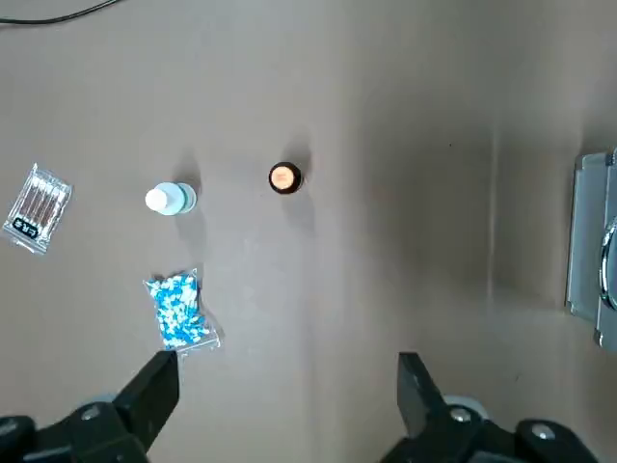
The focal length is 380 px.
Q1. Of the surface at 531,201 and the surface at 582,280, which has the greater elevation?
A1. surface at 582,280

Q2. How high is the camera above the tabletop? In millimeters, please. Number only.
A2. 585

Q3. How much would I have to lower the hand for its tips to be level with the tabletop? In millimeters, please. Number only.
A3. 437

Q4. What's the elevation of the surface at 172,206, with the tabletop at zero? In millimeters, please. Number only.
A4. 74

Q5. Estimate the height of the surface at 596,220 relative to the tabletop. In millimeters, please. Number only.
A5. 56

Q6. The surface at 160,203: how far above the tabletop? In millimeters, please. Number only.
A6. 92

